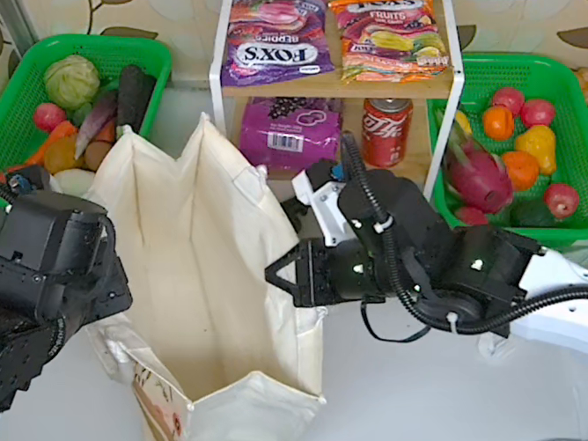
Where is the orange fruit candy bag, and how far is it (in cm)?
(379, 41), 77.0 cm
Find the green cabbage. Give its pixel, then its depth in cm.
(72, 82), 112.2 cm
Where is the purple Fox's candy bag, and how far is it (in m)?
(264, 43), 0.781 m
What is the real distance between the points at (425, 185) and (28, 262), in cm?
57.0
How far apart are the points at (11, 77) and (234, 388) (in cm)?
79.4
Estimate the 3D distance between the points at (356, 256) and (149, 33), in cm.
74.5
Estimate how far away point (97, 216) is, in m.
0.473
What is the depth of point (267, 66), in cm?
75.9
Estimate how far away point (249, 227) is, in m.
0.728
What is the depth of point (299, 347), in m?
0.646
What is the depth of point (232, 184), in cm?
72.6
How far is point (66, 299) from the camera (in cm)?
48.0
